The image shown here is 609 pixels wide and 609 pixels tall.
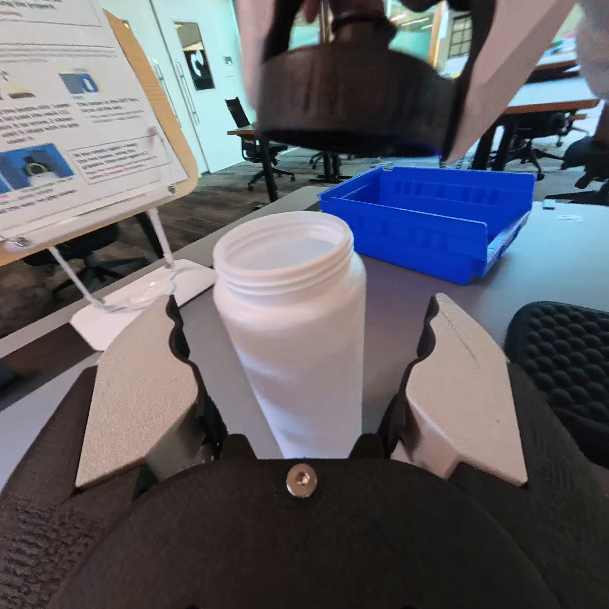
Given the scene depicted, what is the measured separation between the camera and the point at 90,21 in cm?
32.2

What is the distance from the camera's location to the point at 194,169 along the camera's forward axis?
0.437 m

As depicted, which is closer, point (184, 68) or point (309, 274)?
point (309, 274)

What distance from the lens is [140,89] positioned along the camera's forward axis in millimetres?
369

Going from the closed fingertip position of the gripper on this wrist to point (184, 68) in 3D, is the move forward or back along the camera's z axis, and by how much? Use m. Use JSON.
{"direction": "forward", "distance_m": 3.802}

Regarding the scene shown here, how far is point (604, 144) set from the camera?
56.75 inches

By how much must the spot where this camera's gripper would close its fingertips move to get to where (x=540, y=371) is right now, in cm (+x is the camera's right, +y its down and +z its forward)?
(22.2, 7.2, 9.6)

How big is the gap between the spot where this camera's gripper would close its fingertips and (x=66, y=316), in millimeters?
527

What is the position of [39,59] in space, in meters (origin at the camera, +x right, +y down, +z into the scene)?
(-0.304, -0.282, 0.294)

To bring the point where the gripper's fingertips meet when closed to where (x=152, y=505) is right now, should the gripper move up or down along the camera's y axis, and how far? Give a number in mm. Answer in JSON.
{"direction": "down", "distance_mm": 46}

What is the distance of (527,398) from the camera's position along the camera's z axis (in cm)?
6.9

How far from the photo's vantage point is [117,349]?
0.280ft

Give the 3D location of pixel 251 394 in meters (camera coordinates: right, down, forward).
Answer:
(-0.059, 0.099, 0.283)

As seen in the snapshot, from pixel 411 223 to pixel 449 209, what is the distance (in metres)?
0.201

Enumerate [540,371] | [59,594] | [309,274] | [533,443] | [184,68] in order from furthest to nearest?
[184,68], [540,371], [309,274], [533,443], [59,594]

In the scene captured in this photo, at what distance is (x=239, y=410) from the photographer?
0.269 metres

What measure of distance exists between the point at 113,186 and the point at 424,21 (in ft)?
22.247

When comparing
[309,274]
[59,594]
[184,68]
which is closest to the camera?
[59,594]

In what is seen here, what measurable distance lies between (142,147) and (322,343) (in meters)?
0.440

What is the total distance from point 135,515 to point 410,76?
0.108m

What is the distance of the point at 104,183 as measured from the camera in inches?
13.58

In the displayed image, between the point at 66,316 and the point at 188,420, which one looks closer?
the point at 188,420

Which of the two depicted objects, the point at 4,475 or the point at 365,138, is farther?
the point at 4,475

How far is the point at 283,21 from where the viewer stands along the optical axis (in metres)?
0.083

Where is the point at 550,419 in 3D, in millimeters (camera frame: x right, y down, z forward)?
(61, 29, 64)

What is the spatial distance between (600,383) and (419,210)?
422mm

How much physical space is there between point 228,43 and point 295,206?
5.646 meters
